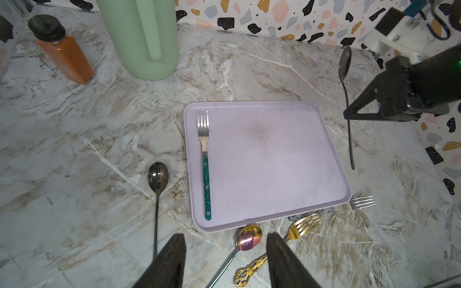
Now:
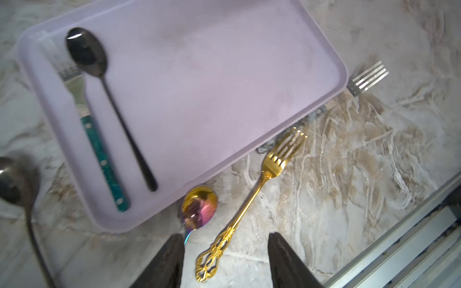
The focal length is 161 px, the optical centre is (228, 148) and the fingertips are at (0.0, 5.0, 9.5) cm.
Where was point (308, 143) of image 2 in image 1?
[319, 226]
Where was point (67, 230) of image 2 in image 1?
[172, 217]
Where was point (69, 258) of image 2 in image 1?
[167, 234]
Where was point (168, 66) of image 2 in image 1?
[252, 148]
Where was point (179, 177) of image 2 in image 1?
[241, 214]
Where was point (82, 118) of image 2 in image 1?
[204, 158]
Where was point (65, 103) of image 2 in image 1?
[195, 146]
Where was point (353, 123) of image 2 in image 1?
[349, 226]
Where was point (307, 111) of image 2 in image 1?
[323, 207]
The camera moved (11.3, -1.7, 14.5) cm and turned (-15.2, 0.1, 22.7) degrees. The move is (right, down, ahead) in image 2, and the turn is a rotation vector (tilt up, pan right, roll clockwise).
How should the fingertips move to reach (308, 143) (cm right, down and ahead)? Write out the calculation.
Same point in image 1: (319, 226)
Lens distortion: small, but non-square pixels can throw off triangulation
Estimated depth ≈ 22.6 cm
Right of the camera = (x − centre x) × depth / focal length = (308 − 228) × 22.6 / 161 = 11.2 cm
Down from the camera = (y − centre y) × depth / focal length = (143 − 148) × 22.6 / 161 = -0.7 cm
Offset = (right, down, depth) − fingertips = (11.2, -0.7, 22.6) − (0.0, 5.0, 9.5) = (11.2, -5.7, 13.1) cm
If I closed now, would that point be between the fingertips? no
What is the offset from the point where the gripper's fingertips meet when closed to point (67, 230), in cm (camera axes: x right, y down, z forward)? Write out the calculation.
Same point in image 1: (172, 217)
Lens distortion: small
Corrected for the turn = (172, 217) rotated by (15.2, -0.1, -22.7) degrees = (197, 186)
Parallax in x = 197 − 67 = 130 px
Pixels from centre = 197 − 228 = -31 px
Depth = (focal length × move right − pixels from centre × move ahead) / parallax = (161 × 11.3 − (-31) × 14.5) / 130 = (1819.3 − (-449.5)) / 130 = 2268.8 / 130 = 17.5 cm
Right of the camera ≈ -17.5 cm
Down from the camera ≈ 8.3 cm
Offset = (right, down, depth) − fingertips = (-17.5, 8.3, 17.5) − (0.0, 5.0, 9.5) = (-17.5, 3.3, 8.0) cm
If I closed now, would that point be between the fingertips? no
